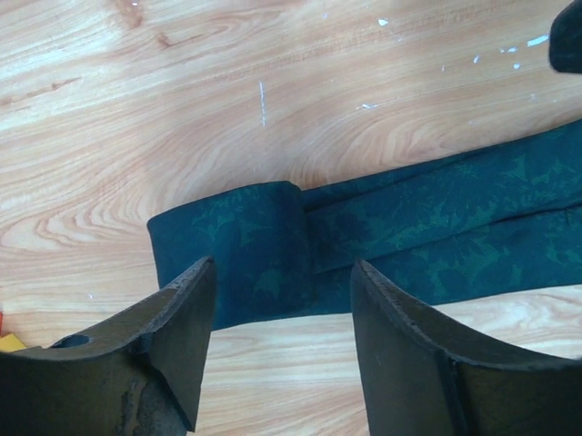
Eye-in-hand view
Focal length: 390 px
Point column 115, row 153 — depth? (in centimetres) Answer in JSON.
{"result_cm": 23.1}

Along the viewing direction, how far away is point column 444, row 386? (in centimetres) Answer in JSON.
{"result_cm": 6.4}

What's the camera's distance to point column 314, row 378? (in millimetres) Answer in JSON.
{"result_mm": 226}

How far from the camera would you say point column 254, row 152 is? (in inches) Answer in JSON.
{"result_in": 8.4}

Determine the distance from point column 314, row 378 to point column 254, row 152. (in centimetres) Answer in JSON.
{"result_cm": 13.4}

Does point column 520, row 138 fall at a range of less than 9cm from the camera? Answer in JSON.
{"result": false}

